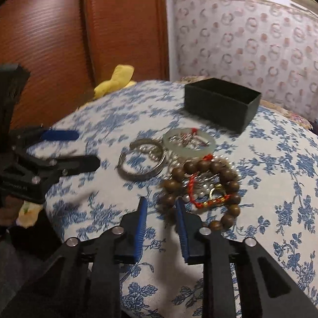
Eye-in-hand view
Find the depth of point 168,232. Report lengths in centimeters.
12.8
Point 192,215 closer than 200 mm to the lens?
Yes
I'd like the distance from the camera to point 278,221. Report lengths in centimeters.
11.6
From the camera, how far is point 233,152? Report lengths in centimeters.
20.1
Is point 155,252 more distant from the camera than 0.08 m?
Yes
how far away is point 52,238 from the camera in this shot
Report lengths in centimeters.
12.2
